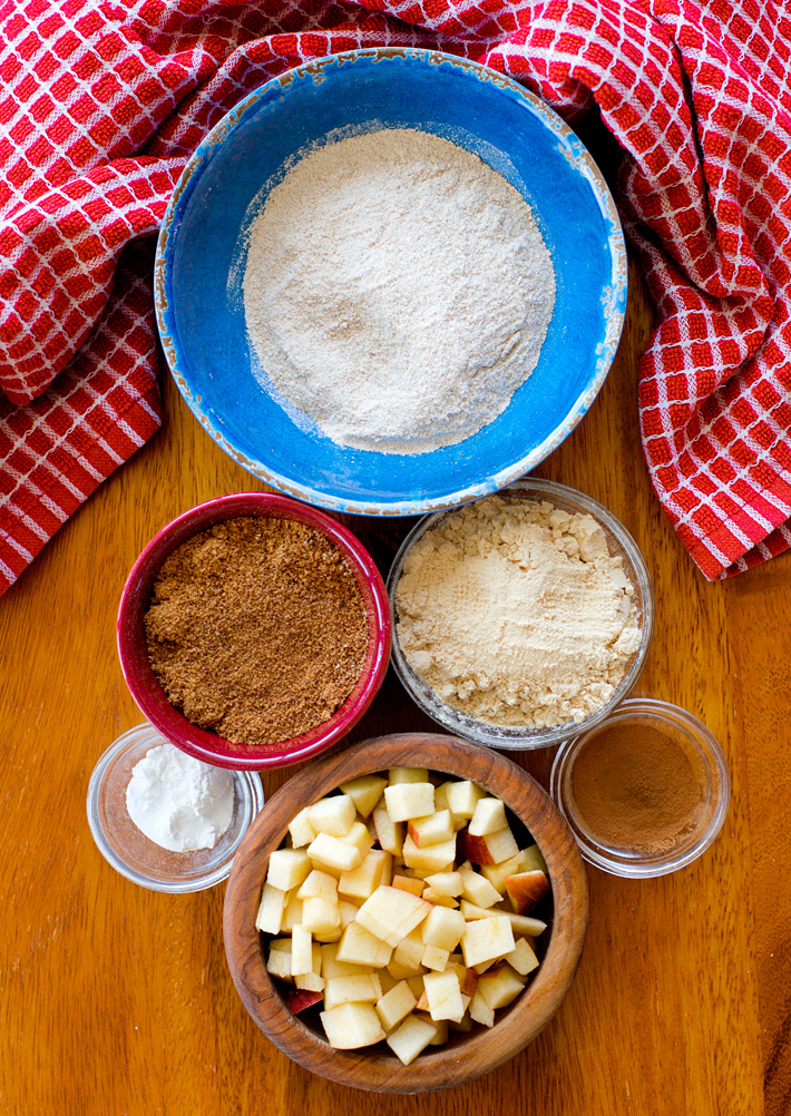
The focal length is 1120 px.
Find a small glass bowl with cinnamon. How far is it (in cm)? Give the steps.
Pixel: (643, 790)
Endpoints: (585, 858), (701, 723)
Size in the image = √((701 − 585)² + (858 − 723)²) = 178 px
Physical size ≈ 8.1 cm
Depth = focal length × physical size / size in the image = 1120 × 8.1 / 178 = 51.0 cm
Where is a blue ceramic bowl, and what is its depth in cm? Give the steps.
Pixel: (223, 247)
Endpoints: (166, 352), (608, 194)
Size in the image = √((608 − 166)² + (352 − 194)²) = 469 px
Physical size ≈ 19.9 cm
Depth = focal length × physical size / size in the image = 1120 × 19.9 / 469 = 47.5 cm
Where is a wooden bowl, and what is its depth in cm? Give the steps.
Pixel: (461, 1047)
Endpoints: (280, 1047), (542, 789)
Size in the image = √((542 − 280)² + (1047 − 789)²) = 368 px
Physical size ≈ 15.3 cm
Depth = focal length × physical size / size in the image = 1120 × 15.3 / 368 = 46.6 cm
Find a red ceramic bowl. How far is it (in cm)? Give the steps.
Pixel: (156, 693)
Endpoints: (132, 695), (377, 570)
Size in the image = √((377 − 132)² + (695 − 570)²) = 275 px
Physical size ≈ 11.6 cm
Depth = focal length × physical size / size in the image = 1120 × 11.6 / 275 = 47.2 cm
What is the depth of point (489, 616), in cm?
47.7
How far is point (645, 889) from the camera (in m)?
0.519
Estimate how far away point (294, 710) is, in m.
0.473
